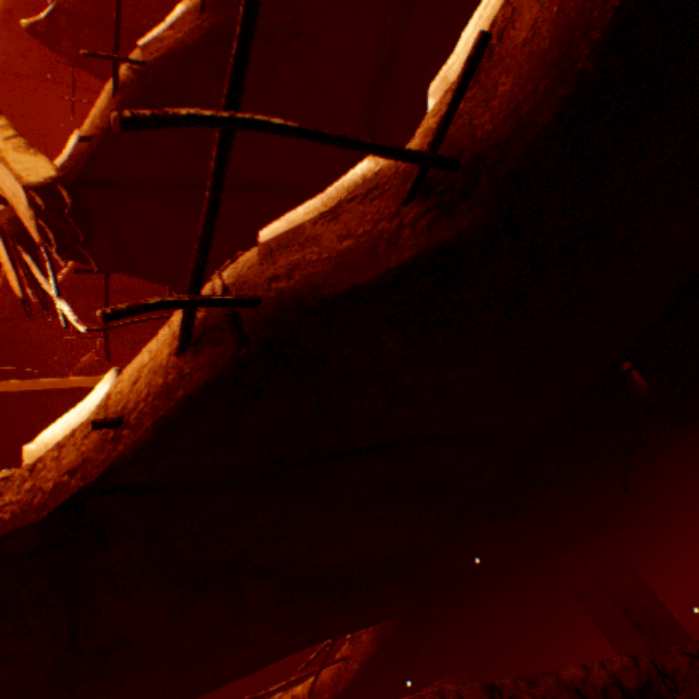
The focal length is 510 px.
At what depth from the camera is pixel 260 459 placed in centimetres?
201

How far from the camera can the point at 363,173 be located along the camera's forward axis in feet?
5.26

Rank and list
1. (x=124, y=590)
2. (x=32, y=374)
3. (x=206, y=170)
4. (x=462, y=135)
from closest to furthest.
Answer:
1. (x=462, y=135)
2. (x=124, y=590)
3. (x=206, y=170)
4. (x=32, y=374)

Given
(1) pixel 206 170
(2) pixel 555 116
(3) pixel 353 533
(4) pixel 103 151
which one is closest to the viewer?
(2) pixel 555 116

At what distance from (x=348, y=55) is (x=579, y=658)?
1305 cm

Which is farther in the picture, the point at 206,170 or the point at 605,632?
the point at 605,632

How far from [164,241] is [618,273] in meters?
3.55

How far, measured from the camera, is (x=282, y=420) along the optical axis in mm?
1904

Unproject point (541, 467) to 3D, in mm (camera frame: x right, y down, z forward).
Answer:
(1266, 772, 3266)

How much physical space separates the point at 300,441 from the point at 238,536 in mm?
737

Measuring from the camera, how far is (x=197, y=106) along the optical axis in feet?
12.6

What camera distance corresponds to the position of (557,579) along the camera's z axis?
6.19 meters

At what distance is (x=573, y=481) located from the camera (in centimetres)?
380

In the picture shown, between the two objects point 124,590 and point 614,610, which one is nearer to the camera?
point 124,590

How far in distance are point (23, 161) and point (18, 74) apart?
13673 mm

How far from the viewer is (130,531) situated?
2.12 metres

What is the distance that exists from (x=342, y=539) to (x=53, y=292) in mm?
2551

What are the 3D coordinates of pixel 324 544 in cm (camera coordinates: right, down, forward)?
(-13, 112, 302)

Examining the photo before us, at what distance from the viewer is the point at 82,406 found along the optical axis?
1999 millimetres

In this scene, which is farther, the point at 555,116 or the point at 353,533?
the point at 353,533

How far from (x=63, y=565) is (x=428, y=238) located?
1923 mm

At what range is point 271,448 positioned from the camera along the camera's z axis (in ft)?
6.54

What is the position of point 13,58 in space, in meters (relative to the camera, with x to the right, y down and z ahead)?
(-8.05, -7.08, 13.26)
